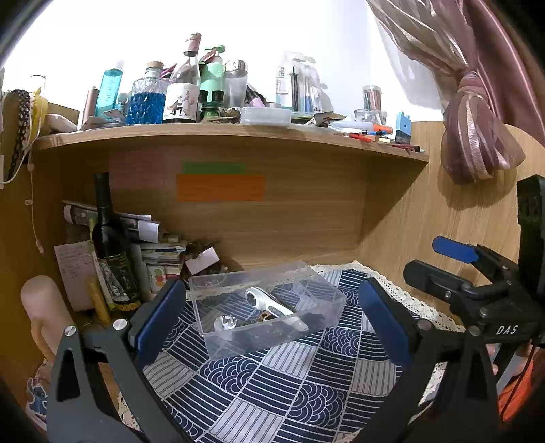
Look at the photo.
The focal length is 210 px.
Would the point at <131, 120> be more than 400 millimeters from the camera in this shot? Nope
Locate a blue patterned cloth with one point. <272, 385>
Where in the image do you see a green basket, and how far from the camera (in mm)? I can't see the green basket here.
